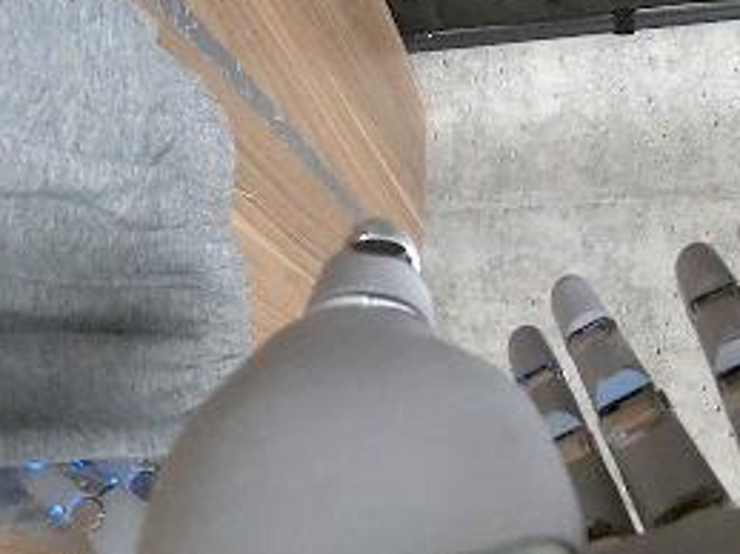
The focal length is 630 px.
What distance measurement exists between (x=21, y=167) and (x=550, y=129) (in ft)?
2.257

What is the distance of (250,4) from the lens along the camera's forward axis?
0.479m

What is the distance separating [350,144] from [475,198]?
26.5 cm

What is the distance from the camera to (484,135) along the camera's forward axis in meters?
0.869

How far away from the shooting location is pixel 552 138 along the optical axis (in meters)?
0.832

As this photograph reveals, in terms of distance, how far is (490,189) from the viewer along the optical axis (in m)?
0.848

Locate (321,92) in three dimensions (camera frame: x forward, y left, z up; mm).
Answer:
(582, 33, 140)

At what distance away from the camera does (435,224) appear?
86.6 cm

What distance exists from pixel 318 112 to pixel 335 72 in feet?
0.187

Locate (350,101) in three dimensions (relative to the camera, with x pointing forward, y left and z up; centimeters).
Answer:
(64.7, 1.0, 15.0)

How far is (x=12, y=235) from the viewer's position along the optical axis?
10.35 inches

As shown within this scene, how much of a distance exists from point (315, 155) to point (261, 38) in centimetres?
9.8

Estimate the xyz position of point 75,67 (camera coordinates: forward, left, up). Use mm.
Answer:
(299, 111, 74)

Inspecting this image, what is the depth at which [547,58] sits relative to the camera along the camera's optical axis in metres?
0.860

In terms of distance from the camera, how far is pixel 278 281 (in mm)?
489

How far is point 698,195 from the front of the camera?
743 mm
